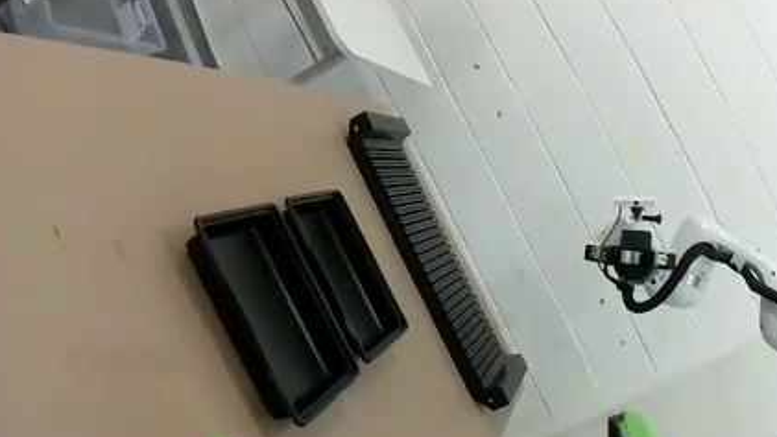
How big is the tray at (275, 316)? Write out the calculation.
Actual span ≈ 18.9 cm
Edges: (222, 212), (322, 407)
Span in the image = √((322 - 222)² + (407 - 212)²) = 219 px
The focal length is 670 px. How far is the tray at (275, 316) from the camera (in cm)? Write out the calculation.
Depth = focal length · actual span / span in the image = 670 · 18.9 / 219 = 57.8 cm
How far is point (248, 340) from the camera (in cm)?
51.8
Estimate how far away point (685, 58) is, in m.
1.91
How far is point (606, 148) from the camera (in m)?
2.02
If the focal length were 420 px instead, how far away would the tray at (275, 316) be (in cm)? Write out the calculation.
Depth = focal length · actual span / span in the image = 420 · 18.9 / 219 = 36.2 cm
